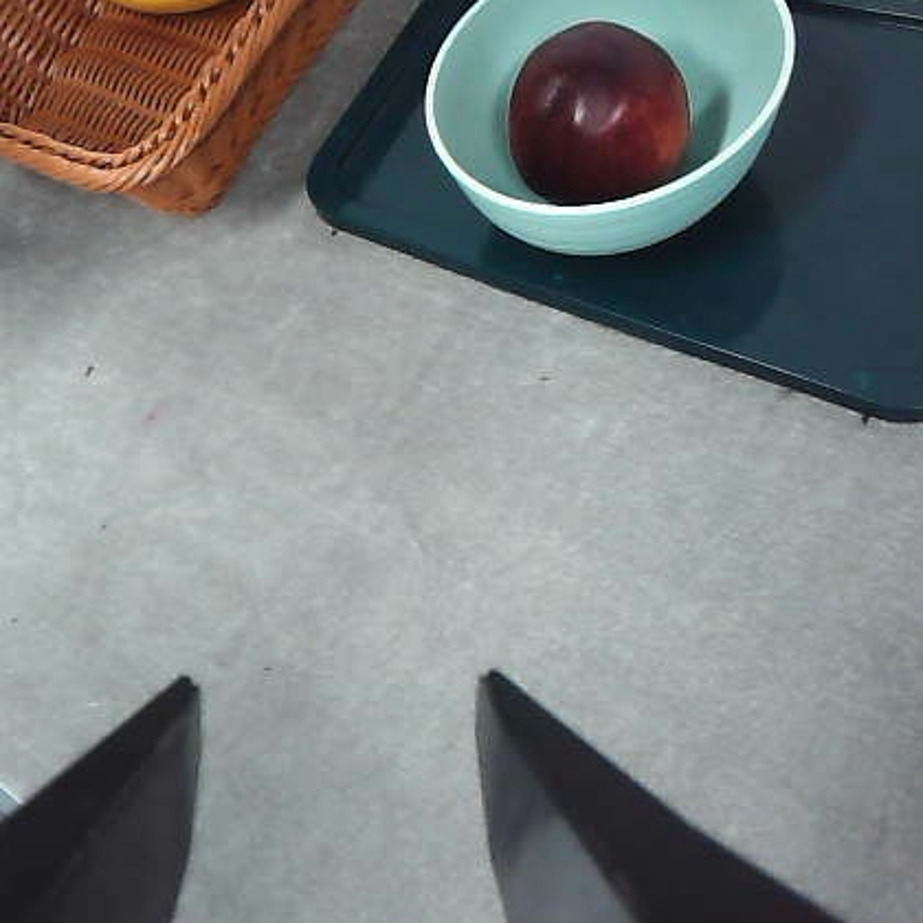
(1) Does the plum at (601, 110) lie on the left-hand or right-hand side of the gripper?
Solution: Looks like right.
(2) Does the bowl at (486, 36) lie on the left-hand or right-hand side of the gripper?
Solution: Looks like right.
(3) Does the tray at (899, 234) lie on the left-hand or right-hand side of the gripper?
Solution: Looks like right.
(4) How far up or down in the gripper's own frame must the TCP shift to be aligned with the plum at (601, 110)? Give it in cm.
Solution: The gripper should go 6.4 cm up.
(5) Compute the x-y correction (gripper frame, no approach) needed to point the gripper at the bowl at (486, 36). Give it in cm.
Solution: It's 5.6 cm right and 8.9 cm up.
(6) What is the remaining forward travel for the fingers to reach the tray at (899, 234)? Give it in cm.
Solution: Roughly 23.6 cm.
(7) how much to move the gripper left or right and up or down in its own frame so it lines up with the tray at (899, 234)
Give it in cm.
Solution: Move the gripper 18.9 cm right and 2.5 cm up.
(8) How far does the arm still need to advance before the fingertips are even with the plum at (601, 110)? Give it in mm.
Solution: Close to 247 mm.
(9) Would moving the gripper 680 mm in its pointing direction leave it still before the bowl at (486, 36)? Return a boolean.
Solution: False
